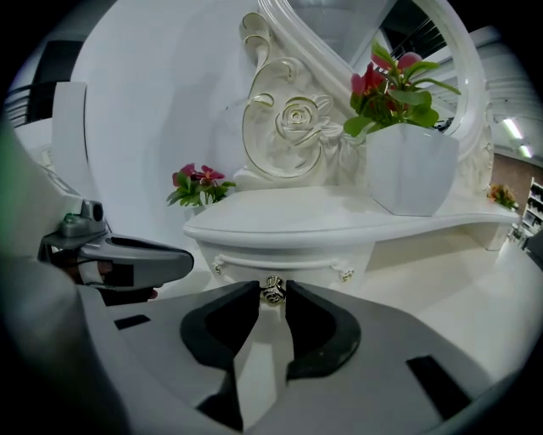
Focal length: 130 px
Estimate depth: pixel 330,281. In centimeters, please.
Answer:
Around 10.7 centimeters
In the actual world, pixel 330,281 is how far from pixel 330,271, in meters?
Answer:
Around 0.011 meters
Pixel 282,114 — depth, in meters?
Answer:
Around 0.138 meters
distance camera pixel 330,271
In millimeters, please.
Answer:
Around 105 millimeters
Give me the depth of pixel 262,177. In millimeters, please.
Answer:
Around 193 millimeters
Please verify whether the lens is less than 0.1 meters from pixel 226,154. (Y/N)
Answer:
N
